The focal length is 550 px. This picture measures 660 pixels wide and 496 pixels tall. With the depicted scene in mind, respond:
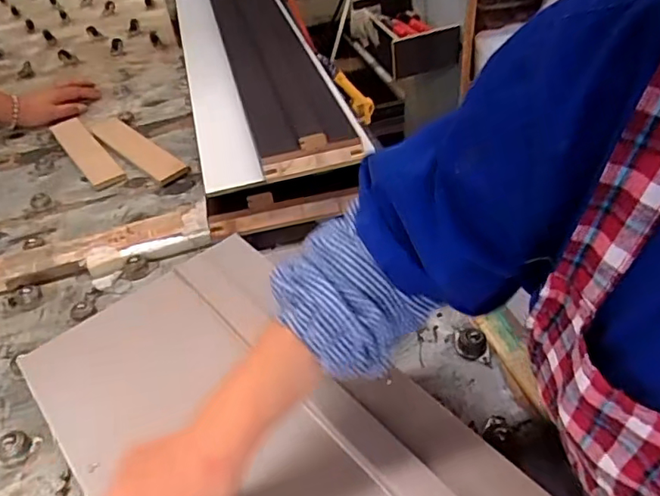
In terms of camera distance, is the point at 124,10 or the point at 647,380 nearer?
the point at 647,380

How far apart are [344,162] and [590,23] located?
43.8 cm

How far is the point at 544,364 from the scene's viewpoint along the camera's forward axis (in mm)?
320

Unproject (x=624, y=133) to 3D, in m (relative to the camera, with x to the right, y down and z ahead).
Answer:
(0.121, -0.047, 0.226)

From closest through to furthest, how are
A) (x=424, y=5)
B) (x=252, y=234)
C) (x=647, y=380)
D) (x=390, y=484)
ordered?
(x=647, y=380)
(x=390, y=484)
(x=252, y=234)
(x=424, y=5)

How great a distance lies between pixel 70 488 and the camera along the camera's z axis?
0.481 m

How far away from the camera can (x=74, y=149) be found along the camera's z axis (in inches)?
34.96

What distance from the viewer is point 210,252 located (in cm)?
61.9

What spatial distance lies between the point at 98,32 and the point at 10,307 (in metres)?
0.905

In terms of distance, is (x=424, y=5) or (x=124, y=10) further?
(x=124, y=10)

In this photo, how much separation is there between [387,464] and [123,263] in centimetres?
41.5

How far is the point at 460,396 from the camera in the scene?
0.513 m

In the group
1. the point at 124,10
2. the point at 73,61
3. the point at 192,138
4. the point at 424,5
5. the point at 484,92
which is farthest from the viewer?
the point at 124,10

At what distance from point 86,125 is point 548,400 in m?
0.892

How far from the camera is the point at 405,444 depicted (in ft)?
1.418

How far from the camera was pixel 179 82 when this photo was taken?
105.9 cm

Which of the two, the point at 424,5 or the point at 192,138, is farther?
the point at 424,5

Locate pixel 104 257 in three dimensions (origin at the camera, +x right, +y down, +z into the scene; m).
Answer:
(-0.277, 0.011, 0.677)

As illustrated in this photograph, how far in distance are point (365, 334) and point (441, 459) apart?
5.14 inches

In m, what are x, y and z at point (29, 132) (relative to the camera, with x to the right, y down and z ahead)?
(-0.530, -0.204, 0.962)

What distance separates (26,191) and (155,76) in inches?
15.31

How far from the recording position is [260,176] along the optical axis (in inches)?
25.48

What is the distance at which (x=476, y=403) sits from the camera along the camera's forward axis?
0.508 m
